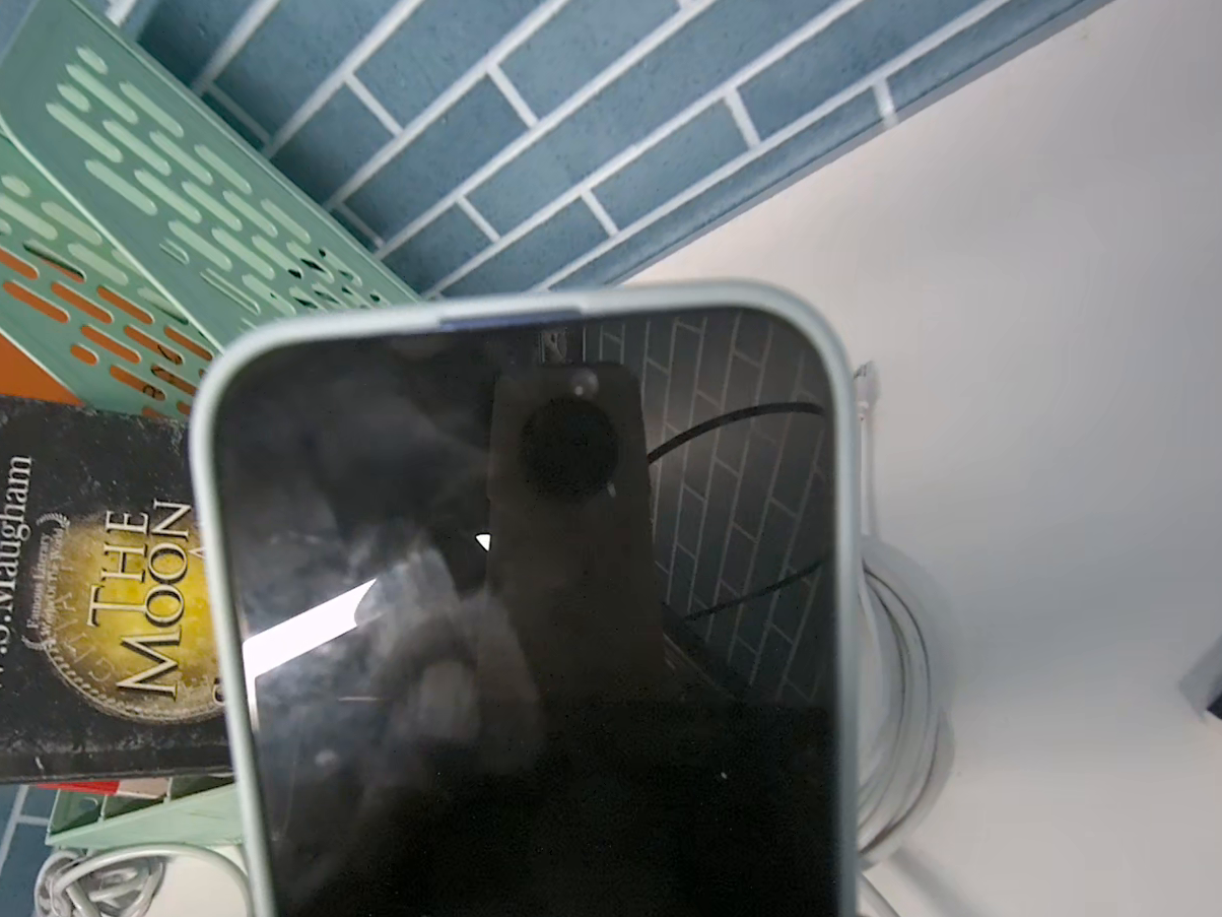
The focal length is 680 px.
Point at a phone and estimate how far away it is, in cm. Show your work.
Position in the image: (462, 584)
Endpoints: (228, 724), (857, 712)
Apparent size = √((857 − 228)² + (724 − 712)²) = 629 px
Actual size ≈ 7.2 cm
Depth = focal length × actual size ÷ apparent size = 680 × 7.2 ÷ 629 = 7.8 cm
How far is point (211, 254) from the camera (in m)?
0.298
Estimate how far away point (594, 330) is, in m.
0.073
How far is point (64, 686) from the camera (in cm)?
28.4
